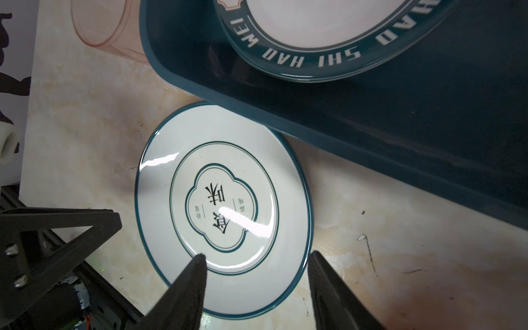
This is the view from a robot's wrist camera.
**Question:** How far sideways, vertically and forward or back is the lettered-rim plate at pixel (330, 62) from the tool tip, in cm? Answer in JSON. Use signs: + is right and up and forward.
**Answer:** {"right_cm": 5.4, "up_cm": 8.4, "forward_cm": 8.3}

